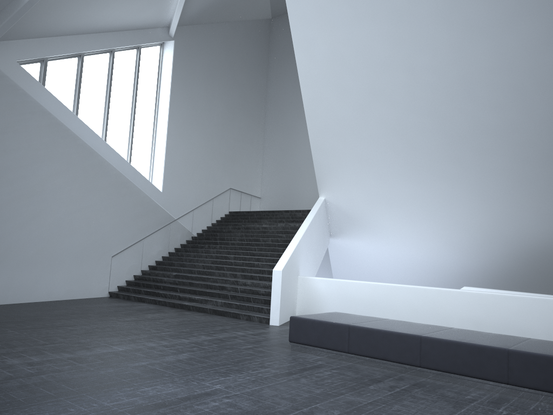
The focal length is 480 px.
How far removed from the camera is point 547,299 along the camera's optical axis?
29.9 feet

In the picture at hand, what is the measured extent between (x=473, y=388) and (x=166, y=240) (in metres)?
13.6

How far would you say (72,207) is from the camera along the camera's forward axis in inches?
545

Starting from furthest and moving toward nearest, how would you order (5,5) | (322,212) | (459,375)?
(322,212)
(5,5)
(459,375)

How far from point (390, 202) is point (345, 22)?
5861 millimetres

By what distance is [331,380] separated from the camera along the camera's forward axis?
622 centimetres

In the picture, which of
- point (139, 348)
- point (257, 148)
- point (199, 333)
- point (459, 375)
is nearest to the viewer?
point (459, 375)

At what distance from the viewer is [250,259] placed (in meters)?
15.5

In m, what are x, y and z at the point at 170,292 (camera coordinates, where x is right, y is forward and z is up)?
(-3.19, 14.40, -2.54)

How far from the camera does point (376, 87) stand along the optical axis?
11.8 metres

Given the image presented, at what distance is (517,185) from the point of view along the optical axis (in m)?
11.3

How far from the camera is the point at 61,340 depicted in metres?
7.79

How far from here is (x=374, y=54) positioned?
11.1 m

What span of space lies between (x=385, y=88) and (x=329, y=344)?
6688mm

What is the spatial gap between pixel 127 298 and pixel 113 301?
670 millimetres

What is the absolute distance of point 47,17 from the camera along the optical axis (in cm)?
1203

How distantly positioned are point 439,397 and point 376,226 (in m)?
10.6

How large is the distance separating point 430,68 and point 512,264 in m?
6.29

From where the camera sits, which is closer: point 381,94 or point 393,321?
point 393,321

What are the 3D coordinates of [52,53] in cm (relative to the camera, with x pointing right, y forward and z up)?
(-614, 1314, 423)

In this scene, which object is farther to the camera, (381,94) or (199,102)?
(199,102)

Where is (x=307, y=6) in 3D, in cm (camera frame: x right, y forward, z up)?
(72, 1131, 474)
